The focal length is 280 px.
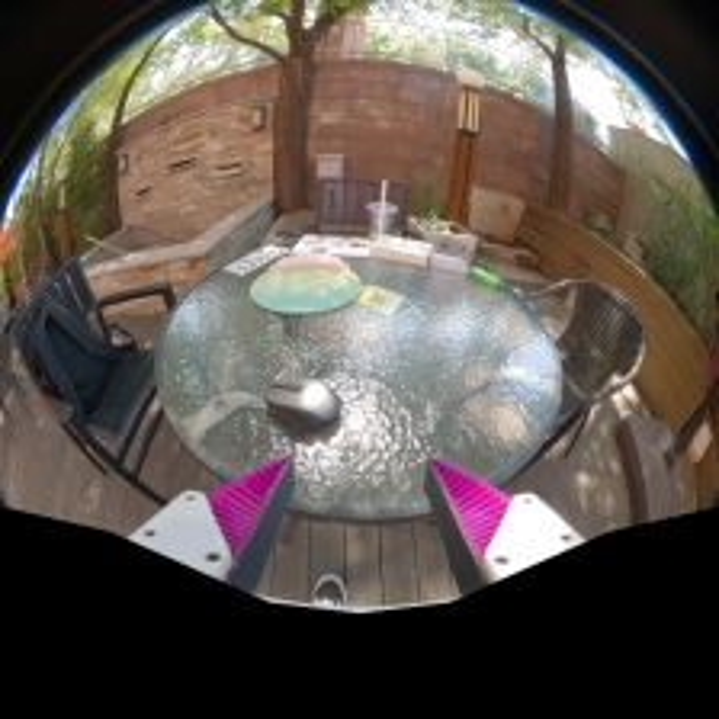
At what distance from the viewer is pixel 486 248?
2874 mm

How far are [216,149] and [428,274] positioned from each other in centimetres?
349.2

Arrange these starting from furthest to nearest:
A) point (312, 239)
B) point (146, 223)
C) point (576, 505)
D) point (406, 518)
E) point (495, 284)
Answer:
point (146, 223)
point (576, 505)
point (312, 239)
point (495, 284)
point (406, 518)

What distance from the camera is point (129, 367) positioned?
745mm

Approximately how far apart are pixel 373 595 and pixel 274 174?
3.686m

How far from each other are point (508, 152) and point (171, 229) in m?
4.801

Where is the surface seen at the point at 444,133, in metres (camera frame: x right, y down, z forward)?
(1.065, -2.838, 2.532)

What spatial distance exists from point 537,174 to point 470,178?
2.089 meters

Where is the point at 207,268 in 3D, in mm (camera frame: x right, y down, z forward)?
(-1014, -600, 1595)

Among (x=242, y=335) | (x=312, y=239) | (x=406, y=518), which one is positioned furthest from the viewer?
(x=312, y=239)

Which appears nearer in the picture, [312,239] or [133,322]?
[312,239]

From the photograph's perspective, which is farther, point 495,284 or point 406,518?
point 495,284

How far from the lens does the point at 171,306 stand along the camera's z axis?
30.63 inches

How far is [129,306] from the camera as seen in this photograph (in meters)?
1.718

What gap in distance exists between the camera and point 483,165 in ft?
9.128

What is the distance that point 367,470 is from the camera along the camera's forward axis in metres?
0.280

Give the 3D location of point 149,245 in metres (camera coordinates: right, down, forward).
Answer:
(-3.199, -1.714, 3.064)

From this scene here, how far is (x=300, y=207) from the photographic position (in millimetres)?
3133

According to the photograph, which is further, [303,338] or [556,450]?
[556,450]

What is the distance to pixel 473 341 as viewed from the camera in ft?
1.501

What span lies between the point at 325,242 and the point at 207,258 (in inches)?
49.57

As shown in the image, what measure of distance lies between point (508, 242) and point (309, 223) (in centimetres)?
275.6

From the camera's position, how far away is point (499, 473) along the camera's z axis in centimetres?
27.5
